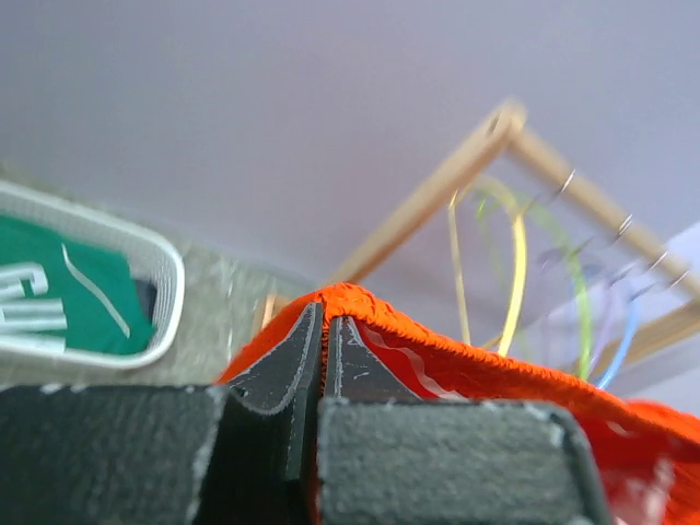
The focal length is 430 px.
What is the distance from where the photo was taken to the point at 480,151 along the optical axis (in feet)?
1.515

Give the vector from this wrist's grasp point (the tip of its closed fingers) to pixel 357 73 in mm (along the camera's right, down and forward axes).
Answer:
(19, -306, 494)

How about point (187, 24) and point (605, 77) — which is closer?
point (187, 24)

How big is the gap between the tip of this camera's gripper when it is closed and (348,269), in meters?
0.455

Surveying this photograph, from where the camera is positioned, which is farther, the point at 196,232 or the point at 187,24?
the point at 196,232

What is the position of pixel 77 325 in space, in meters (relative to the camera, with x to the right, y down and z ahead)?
(-0.368, 0.082, 0.575)

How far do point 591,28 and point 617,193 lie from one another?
1.150 feet

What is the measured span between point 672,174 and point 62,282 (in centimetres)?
106.7

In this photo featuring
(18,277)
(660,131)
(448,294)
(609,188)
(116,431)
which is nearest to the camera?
(116,431)

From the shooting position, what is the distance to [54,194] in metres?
0.737

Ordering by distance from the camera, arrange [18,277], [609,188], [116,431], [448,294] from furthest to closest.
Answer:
[448,294] → [609,188] → [18,277] → [116,431]

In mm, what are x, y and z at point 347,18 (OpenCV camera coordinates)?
(-2, -340, 584)

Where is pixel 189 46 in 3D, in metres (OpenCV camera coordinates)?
(-0.224, -0.309, 0.600)

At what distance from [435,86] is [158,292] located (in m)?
0.556

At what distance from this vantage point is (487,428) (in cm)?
3.2

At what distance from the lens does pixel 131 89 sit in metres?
0.640

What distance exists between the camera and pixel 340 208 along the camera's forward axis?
0.836 metres

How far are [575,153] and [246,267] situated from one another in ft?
2.216

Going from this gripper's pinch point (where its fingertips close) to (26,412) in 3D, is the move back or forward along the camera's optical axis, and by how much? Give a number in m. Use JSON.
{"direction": "back", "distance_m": 0.116}

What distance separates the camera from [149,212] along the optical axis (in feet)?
2.670

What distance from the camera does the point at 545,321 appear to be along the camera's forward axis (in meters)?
1.052

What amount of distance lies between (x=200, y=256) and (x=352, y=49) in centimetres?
48.0

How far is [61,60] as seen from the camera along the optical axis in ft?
1.984

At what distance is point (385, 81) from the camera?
65.4 cm

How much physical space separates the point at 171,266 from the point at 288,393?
2.236ft

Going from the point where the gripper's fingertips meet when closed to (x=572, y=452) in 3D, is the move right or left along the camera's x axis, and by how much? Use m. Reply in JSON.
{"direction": "right", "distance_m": 0.023}
